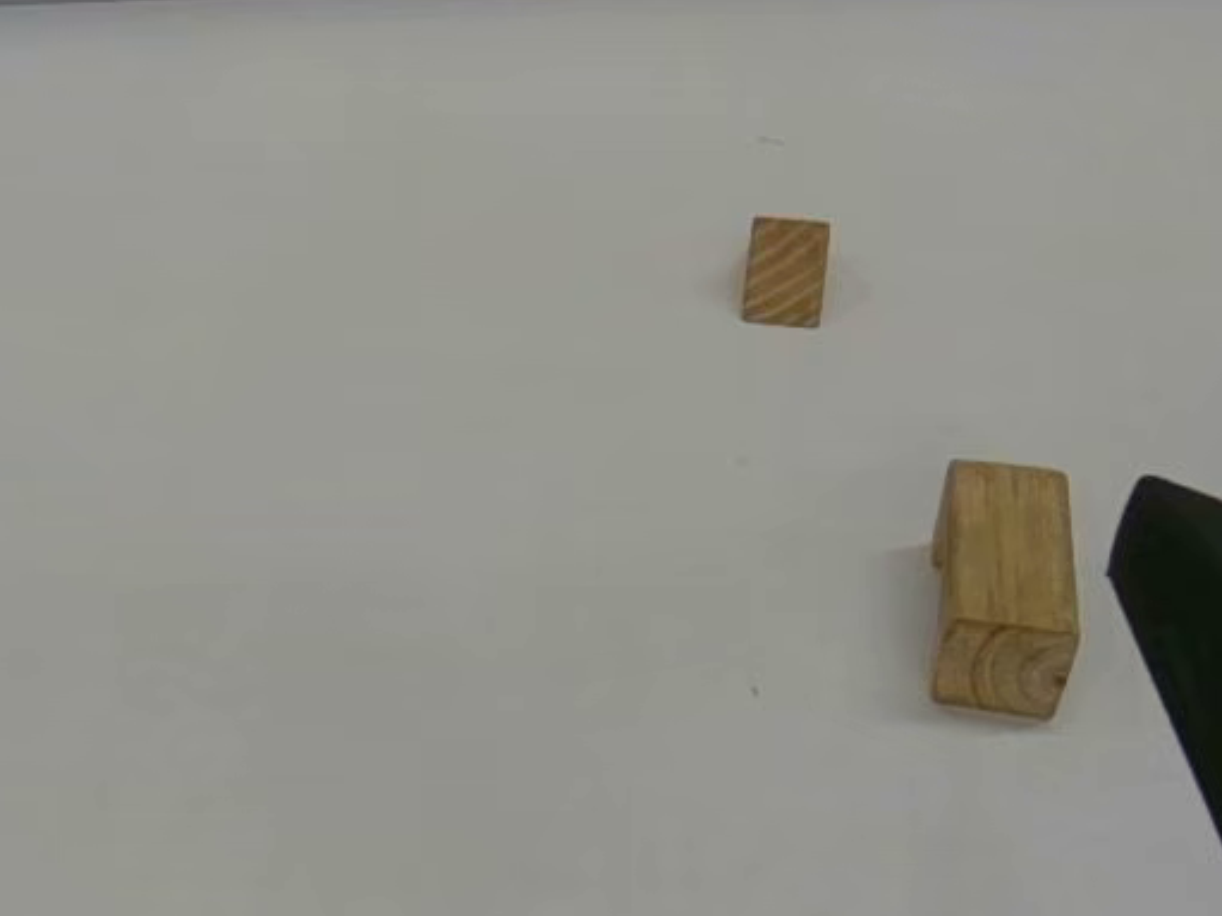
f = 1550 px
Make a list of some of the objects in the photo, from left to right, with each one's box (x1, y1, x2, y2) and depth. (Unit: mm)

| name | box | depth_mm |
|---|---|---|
| wooden block | [741, 215, 830, 328] | 494 |
| wooden block | [930, 462, 1079, 720] | 376 |

